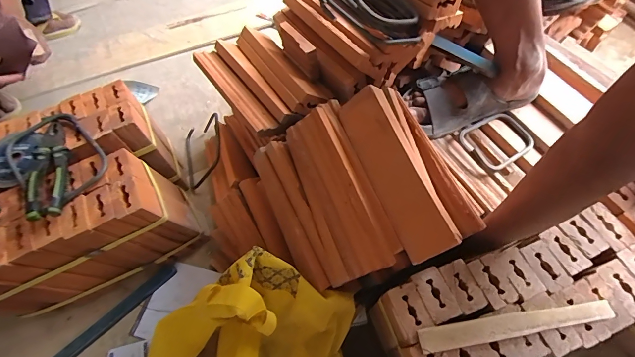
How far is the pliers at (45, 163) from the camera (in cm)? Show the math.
Edge pixels: (52, 122), (52, 215)
True span across the line of sight ≈ 14.3 cm
Span in pixels = 215 − 122 = 93 px
Focal length ≈ 330 px
Depth = focal length × true span ÷ span in pixels = 330 × 14.3 ÷ 93 = 50.7 cm
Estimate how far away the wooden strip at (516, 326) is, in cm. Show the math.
Edge pixels: (419, 342), (611, 306)
True span across the line of sight ≈ 23.6 cm
Span in pixels = √((611 − 419)² + (342 − 306)²) = 195 px
Depth = focal length × true span ÷ span in pixels = 330 × 23.6 ÷ 195 = 39.9 cm
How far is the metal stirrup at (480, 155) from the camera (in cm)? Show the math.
Edge pixels: (475, 122), (510, 164)
True span across the line of sight ≈ 9.4 cm
Span in pixels = √((510 − 475)² + (164 − 122)²) = 55 px
Depth = focal length × true span ÷ span in pixels = 330 × 9.4 ÷ 55 = 56.4 cm
